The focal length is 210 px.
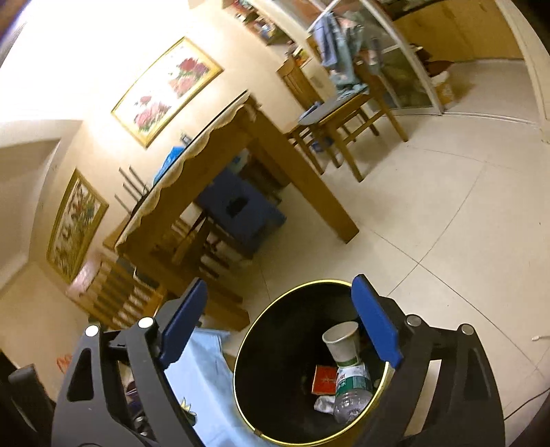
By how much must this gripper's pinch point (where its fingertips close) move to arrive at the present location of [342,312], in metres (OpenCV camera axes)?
(0.112, 0.122, 0.202)

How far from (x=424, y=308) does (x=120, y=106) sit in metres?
2.941

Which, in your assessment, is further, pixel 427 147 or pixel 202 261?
pixel 202 261

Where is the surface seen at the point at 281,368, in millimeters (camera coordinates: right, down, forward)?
(9, 280, 330)

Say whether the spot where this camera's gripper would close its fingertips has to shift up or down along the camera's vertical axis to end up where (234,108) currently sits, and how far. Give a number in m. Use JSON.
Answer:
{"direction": "up", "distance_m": 0.426}

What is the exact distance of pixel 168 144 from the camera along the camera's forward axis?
1943mm

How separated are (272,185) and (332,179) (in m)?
0.748

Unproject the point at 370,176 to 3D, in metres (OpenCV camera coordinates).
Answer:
(0.559, -0.266, 1.160)

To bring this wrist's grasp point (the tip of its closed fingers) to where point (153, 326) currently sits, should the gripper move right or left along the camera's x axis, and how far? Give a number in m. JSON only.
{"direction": "left", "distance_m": 0.052}

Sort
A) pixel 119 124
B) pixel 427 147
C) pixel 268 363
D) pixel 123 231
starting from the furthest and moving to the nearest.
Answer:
1. pixel 119 124
2. pixel 427 147
3. pixel 123 231
4. pixel 268 363

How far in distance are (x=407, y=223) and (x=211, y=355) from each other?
2.744 ft

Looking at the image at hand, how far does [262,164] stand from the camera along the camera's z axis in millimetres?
1984

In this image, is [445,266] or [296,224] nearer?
[445,266]

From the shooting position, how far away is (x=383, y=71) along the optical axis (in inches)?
45.18

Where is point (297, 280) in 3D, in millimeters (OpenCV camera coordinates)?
(105, 300, 1038)

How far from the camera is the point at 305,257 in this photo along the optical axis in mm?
1118

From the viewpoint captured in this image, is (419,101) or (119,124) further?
(119,124)

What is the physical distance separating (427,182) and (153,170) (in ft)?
7.958

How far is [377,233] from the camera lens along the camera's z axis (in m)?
0.857

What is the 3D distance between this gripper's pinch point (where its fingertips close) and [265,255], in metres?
1.322

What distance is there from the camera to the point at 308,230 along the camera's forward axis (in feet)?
4.161

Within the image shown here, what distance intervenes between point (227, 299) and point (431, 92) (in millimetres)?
1808

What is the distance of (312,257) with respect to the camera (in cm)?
108.3

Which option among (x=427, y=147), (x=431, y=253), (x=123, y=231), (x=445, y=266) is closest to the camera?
(x=445, y=266)

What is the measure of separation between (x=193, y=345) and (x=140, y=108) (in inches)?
94.47

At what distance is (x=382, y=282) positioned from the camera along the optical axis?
0.685 m

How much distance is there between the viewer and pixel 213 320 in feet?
4.110
